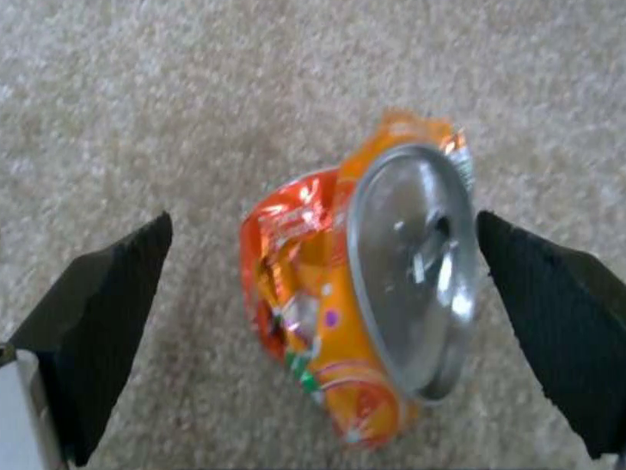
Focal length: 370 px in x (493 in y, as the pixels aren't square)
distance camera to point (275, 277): 11.2 centimeters
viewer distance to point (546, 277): 9.5 centimeters
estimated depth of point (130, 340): 9.3 centimeters
